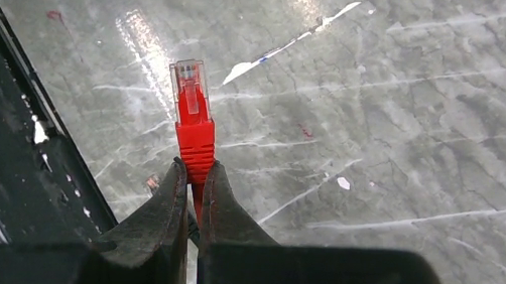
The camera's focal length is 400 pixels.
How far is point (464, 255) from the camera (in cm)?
21.6
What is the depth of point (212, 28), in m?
0.234
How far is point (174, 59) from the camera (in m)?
0.239
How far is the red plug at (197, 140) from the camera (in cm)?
14.4
